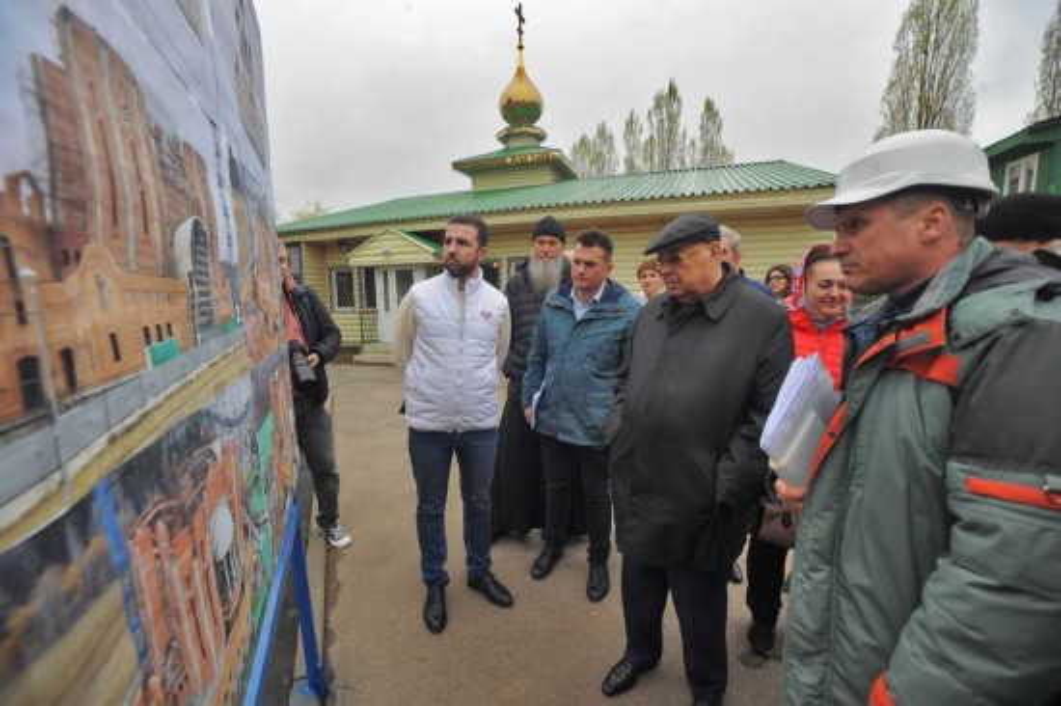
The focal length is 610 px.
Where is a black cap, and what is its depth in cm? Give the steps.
Position in the image: (685, 232)
Endpoints: (645, 249), (716, 222)
Size in pixels = √((716 − 645)² + (249 − 222)²) = 76 px
Real size ≈ 21.7 cm
Depth = focal length × real size ÷ size in pixels = 610 × 21.7 ÷ 76 = 174.2 cm
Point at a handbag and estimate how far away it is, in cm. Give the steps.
Position in the image: (774, 519)
Endpoints: (766, 475), (784, 546)
Size in pixels = √((784 − 766)² + (546 − 475)²) = 73 px
Real size ≈ 23.8 cm
Depth = focal length × real size ÷ size in pixels = 610 × 23.8 ÷ 73 = 198.9 cm
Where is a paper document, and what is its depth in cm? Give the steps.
Position in the image: (799, 419)
Endpoints: (784, 479), (816, 353)
Size in pixels = √((816 − 784)² + (479 − 353)²) = 130 px
Real size ≈ 27.5 cm
Depth = focal length × real size ÷ size in pixels = 610 × 27.5 ÷ 130 = 129.0 cm
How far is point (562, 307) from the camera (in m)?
2.534
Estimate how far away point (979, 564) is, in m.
0.968
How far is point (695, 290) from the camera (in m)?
1.751
